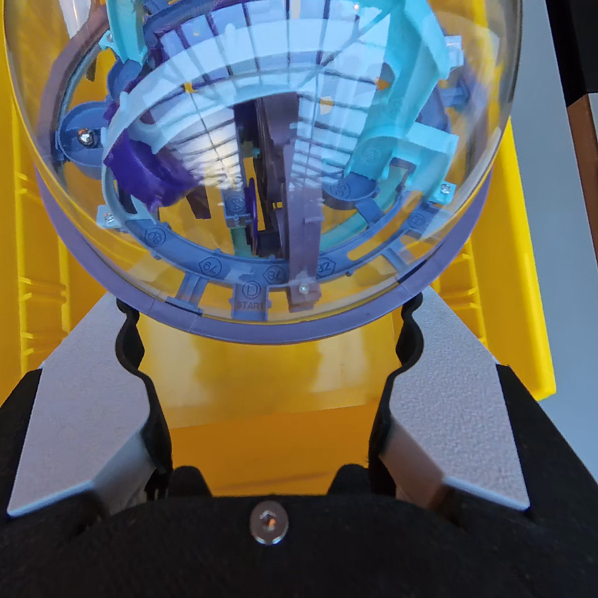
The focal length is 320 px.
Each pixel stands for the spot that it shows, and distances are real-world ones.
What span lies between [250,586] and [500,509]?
0.044 metres

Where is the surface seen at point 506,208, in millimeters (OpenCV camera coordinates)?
(82, -37, 137)

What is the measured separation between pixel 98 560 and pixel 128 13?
9.7cm

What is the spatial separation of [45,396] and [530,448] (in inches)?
4.15

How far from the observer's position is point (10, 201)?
12.6 centimetres

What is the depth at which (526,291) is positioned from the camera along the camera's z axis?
13.3 cm

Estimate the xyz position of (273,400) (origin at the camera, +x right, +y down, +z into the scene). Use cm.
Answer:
(-1.8, 6.6, 21.0)

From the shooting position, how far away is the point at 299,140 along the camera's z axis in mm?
70

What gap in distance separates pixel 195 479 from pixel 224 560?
1.6cm

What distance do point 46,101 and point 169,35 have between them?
0.039 meters

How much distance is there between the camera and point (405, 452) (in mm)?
68

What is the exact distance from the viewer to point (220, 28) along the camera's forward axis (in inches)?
2.33

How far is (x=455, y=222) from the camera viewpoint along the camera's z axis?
0.308 feet

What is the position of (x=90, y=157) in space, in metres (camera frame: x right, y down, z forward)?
(-0.052, -0.035, 0.075)

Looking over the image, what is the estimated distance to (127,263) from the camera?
0.087 meters

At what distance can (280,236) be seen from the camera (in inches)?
3.27

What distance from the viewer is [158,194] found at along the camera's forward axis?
0.074m
